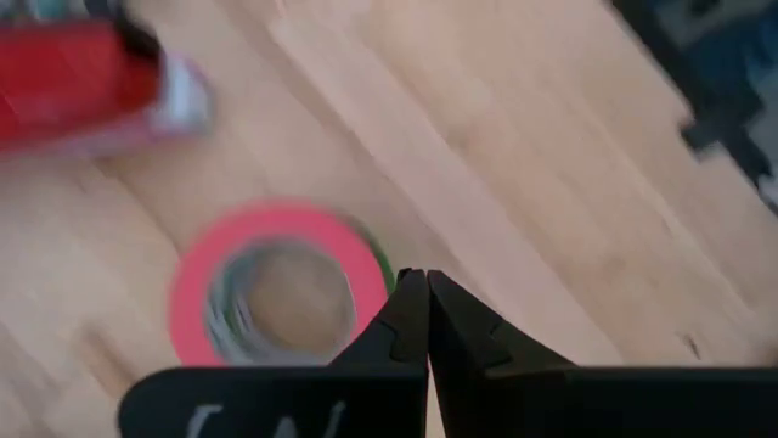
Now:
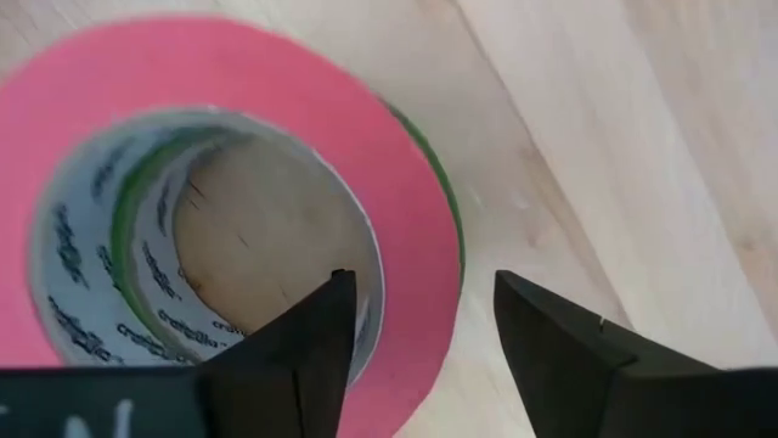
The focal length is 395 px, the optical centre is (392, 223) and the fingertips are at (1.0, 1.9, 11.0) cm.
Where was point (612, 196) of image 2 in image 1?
[483, 254]
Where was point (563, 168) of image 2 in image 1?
[452, 244]
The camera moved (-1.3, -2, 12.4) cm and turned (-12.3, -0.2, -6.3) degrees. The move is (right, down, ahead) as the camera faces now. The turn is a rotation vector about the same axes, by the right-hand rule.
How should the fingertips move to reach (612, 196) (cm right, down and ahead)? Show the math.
Match in image 1: (483, 254)
Lens distortion: small
Without the rotation = (483, 254) rotated by (12.3, 0.2, 6.3) degrees = (485, 179)
Shift in x = 485 - 612 = -127 px
Pixels from centre = 485 - 392 = 93 px
Depth = (focal length * move right - pixels from centre * move ahead) / shift = (395 * (-1.3) - 93 * 12.4) / (-127) = (-513.5 - 1153.2) / (-127) = -1666.7 / (-127) = 13.1 cm
Right of the camera = (x - centre x) * depth / focal length = (612 - 392) * 13.1 / 395 = 7.3 cm
Down from the camera = (y - centre y) * depth / focal length = (196 - 223) * 13.1 / 395 = -0.9 cm
From the fingertips = (right, down, depth) - fingertips = (7.3, -0.9, 13.1) - (1.0, 1.9, 11.0) = (6.3, -2.8, 2.1) cm
Is that point where the fingertips would close? no
